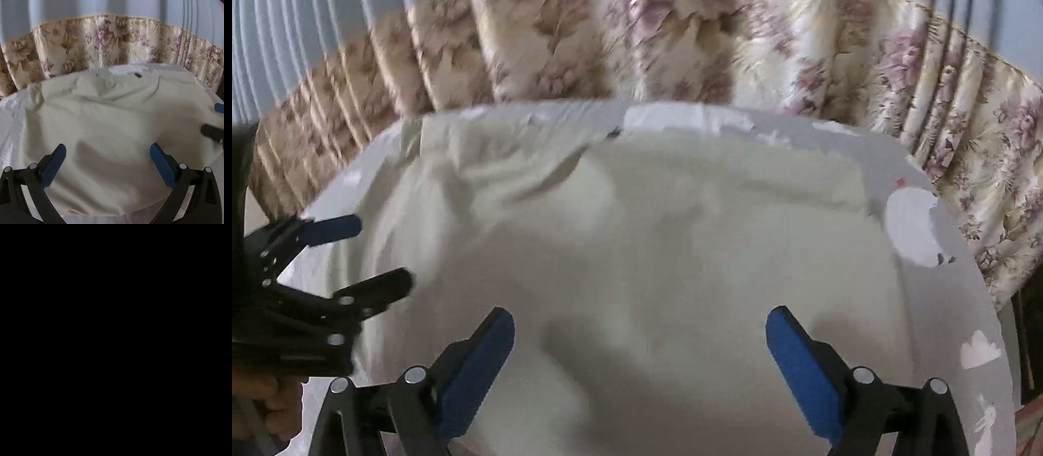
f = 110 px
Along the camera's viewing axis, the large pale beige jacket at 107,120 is 7.4 in out.
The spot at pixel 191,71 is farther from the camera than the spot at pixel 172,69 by 8.3 in.
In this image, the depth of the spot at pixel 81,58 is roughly 18.7 in.
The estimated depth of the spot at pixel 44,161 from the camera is 2.9 in.
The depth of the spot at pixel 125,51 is 20.7 in.
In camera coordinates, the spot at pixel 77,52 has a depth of 17.3 in.
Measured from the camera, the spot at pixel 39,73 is 17.0 in away.
